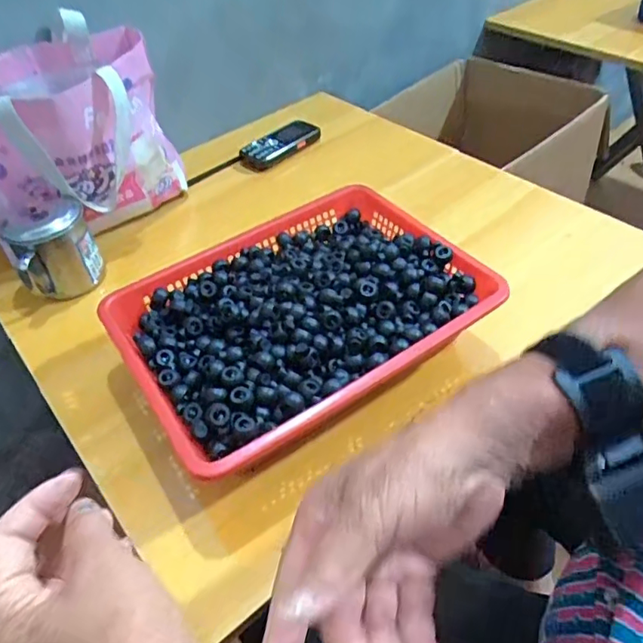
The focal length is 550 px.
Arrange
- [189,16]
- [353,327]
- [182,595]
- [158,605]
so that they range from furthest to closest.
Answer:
1. [189,16]
2. [353,327]
3. [182,595]
4. [158,605]

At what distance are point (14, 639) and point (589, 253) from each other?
60.7 centimetres

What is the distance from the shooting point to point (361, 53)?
38.83 inches

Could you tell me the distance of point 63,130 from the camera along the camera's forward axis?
54.9cm

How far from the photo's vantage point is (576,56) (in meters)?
1.028

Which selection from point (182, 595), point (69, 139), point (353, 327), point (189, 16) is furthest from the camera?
point (189, 16)

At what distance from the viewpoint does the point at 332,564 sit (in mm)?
235

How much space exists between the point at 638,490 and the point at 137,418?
37.8 centimetres

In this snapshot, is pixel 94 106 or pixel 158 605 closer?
pixel 158 605

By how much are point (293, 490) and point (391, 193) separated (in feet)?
1.590

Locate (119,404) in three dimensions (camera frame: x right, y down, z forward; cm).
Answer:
(-17.9, 7.4, 48.8)

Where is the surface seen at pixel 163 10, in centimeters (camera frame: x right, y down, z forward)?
(-29.5, -57.9, 103.5)

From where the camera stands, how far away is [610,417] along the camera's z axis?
25.9 cm

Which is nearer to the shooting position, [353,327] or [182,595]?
[182,595]

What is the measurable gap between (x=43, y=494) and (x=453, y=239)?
51.2 cm

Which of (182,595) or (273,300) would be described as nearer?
(182,595)

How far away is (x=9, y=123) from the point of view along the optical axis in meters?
0.529

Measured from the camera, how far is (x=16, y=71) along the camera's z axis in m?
0.616

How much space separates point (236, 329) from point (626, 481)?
0.303 meters

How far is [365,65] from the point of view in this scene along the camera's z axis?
1.026 m

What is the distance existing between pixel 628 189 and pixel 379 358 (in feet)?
4.484

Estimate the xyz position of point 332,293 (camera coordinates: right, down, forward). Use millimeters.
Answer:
(9, -23, 468)

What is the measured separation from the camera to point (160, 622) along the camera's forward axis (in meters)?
0.226
